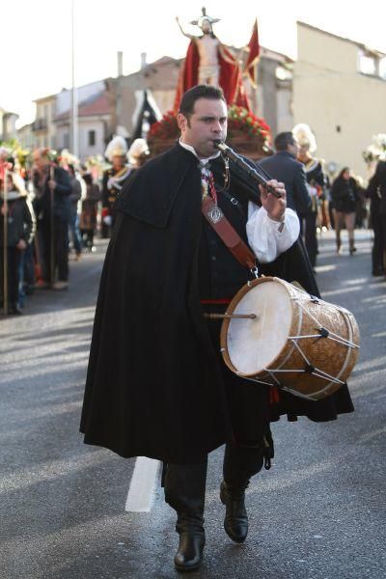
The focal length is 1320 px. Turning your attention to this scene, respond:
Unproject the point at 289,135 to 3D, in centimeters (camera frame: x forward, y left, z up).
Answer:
(1488, -108, 173)

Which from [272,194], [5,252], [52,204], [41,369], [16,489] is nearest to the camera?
[272,194]

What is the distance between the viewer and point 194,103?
18.1 ft

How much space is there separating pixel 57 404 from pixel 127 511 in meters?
3.23

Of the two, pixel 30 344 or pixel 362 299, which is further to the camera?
pixel 362 299

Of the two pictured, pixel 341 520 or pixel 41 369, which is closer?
pixel 341 520

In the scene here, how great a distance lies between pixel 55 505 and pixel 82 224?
24738 millimetres

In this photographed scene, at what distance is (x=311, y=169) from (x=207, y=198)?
14.1 meters

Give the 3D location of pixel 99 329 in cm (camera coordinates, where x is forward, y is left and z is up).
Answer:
(570, 40, -17)

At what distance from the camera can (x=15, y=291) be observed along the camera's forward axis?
666 inches

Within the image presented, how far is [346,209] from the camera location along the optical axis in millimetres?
26094

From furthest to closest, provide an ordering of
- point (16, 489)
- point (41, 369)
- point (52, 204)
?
point (52, 204)
point (41, 369)
point (16, 489)

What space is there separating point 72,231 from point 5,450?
1828 centimetres

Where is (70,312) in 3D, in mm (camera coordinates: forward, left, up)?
(16734, 1545, -287)

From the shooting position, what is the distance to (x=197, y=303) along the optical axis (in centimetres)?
539

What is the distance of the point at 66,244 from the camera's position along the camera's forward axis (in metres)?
20.5

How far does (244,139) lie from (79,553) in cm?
1331

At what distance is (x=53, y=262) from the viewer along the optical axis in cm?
2048

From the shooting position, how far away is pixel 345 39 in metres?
71.6

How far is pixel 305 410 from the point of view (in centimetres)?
564

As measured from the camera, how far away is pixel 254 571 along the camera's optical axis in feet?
17.4

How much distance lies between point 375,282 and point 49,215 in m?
5.08

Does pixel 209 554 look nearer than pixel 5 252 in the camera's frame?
Yes
